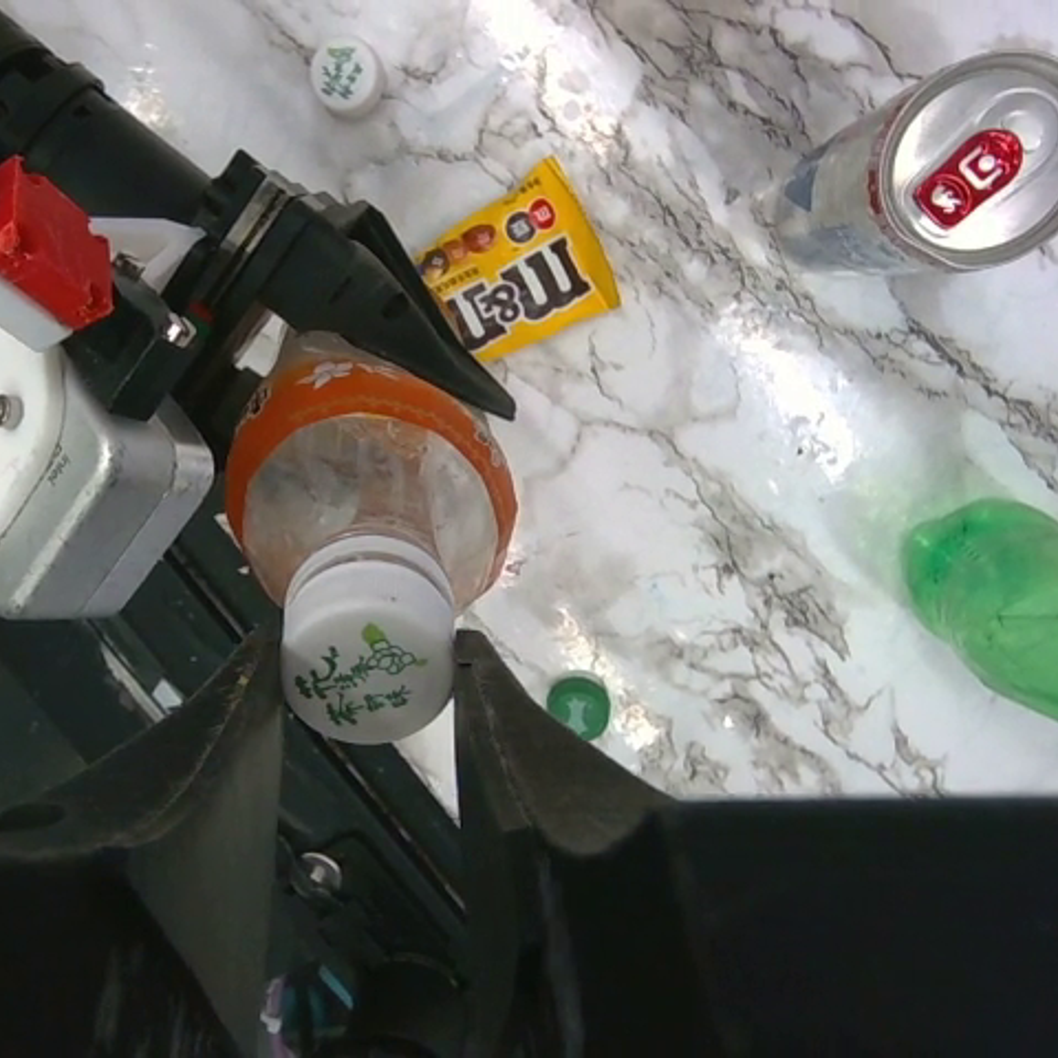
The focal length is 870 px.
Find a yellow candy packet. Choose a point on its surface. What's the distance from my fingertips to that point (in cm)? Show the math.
Where the fingertips would meet: at (371, 648), depth ≈ 14.9 cm
Yellow candy packet: at (521, 270), depth ≈ 35.6 cm
Ahead = object depth - fingertip depth = 35.6 - 14.9 = 20.7 cm
Right of the fingertips ≈ 5.3 cm
Down from the fingertips ≈ -12.8 cm
Total distance = √(ahead² + right² + down²) = √(20.7² + 5.3² + (-12.8)²) = 24.9 cm
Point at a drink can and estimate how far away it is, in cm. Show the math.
Pixel: (957, 177)
Opposite edges: (901, 95), (986, 265)
Size in pixels = √((986 - 901)² + (265 - 95)²) = 190 px
Real size ≈ 4.9 cm
Distance = focal length · real size / size in pixels = 870 · 4.9 / 190 = 22.4 cm
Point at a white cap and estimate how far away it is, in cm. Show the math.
Pixel: (369, 607)
Opposite edges: (363, 741), (373, 536)
Size in pixels = √((373 - 363)² + (741 - 536)²) = 205 px
Real size ≈ 3.3 cm
Distance = focal length · real size / size in pixels = 870 · 3.3 / 205 = 14.0 cm
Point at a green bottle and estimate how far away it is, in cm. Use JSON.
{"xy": [1006, 585], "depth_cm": 28.8}
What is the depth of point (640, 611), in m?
0.404
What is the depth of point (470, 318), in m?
0.363
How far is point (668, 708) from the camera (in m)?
0.413
